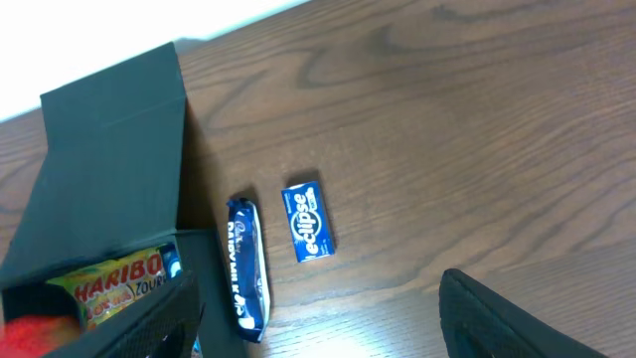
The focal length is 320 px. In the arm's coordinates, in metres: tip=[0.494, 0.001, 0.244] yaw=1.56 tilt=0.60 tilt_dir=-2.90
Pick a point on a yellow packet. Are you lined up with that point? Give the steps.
Yellow packet: at (106, 284)
Spot straight below the gripper: (355, 245)
Gap right in the picture ≈ -0.272 m
Gap up in the picture ≈ -0.047 m
Picture right, in the arm's axes = (cos(yaw), sin(yaw)) = (cos(1.56), sin(1.56)) = (0.011, 1.000)
Picture up, in the arm's axes = (-sin(yaw), cos(yaw)) = (-1.000, 0.011)
Move = gap right · picture right + gap up · picture up = -0.272 · (0.011, 1.000) + (-0.047) · (-1.000, 0.011) = (0.044, -0.273) m
Goal = tip + move = (0.494, 0.001) + (0.044, -0.273) = (0.538, -0.272) m
Length of the move = √(0.044² + (-0.273)²) = 0.277 m
Lined up (within 0.02 m)? 0.277 ≥ 0.02, so no
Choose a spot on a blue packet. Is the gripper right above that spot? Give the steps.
Blue packet: at (248, 276)
Spot straight below the gripper: (355, 245)
Gap right in the picture ≈ -0.109 m
Gap up in the picture ≈ -0.032 m
Picture right, in the arm's axes = (cos(yaw), sin(yaw)) = (cos(1.56), sin(1.56)) = (0.011, 1.000)
Picture up, in the arm's axes = (-sin(yaw), cos(yaw)) = (-1.000, 0.011)
Move = gap right · picture right + gap up · picture up = -0.109 · (0.011, 1.000) + (-0.032) · (-1.000, 0.011) = (0.031, -0.109) m
Goal = tip + move = (0.494, 0.001) + (0.031, -0.109) = (0.525, -0.108) m
Length of the move = √(0.031² + (-0.109)²) = 0.113 m
Lined up (within 0.02 m)? 0.113 ≥ 0.02, so no
